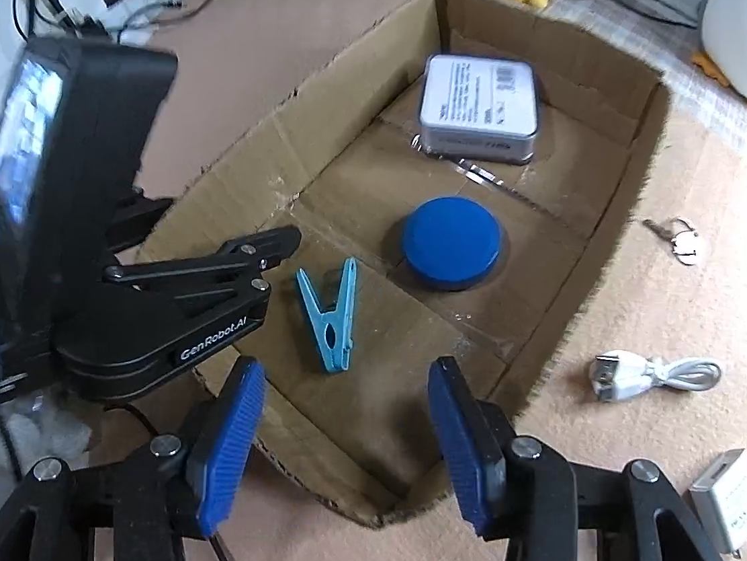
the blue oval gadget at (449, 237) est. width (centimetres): 4.9
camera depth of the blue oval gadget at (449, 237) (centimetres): 20.1
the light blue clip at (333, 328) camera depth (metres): 0.194
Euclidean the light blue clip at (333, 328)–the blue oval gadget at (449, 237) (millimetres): 72
